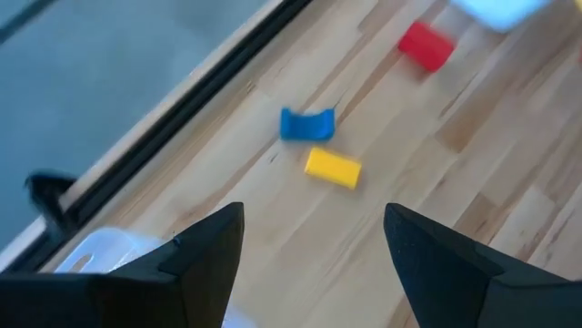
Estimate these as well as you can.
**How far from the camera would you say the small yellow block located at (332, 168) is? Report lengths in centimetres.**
34.0 cm

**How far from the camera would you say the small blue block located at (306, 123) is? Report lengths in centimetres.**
35.3 cm

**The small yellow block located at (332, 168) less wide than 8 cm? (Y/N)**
Y

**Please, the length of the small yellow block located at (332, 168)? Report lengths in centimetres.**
6.4 cm

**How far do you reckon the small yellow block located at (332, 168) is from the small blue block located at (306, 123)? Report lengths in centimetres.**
6.2 cm

